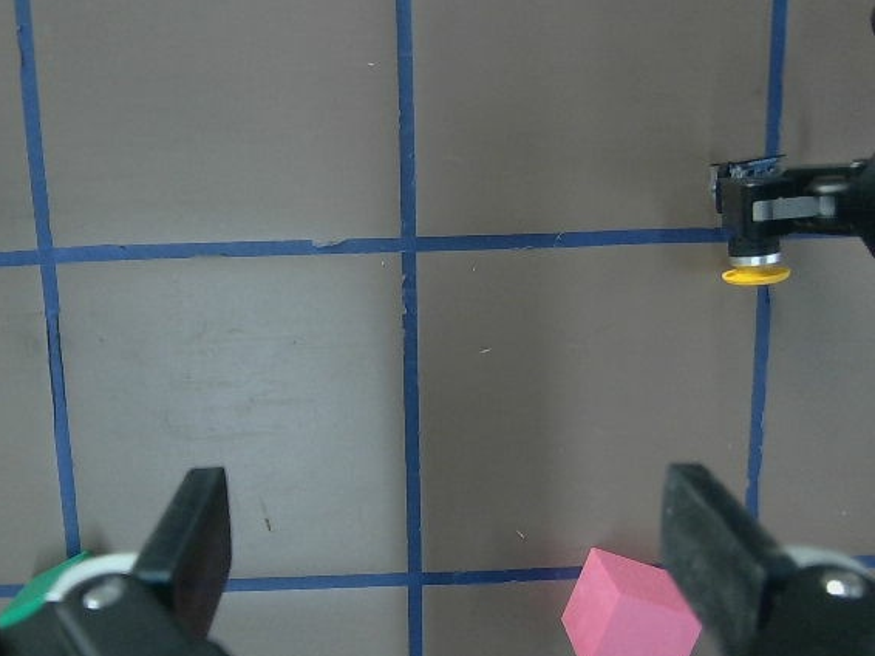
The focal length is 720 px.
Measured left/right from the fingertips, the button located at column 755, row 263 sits 204 mm right.
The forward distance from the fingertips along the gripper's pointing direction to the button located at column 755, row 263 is 296 mm.
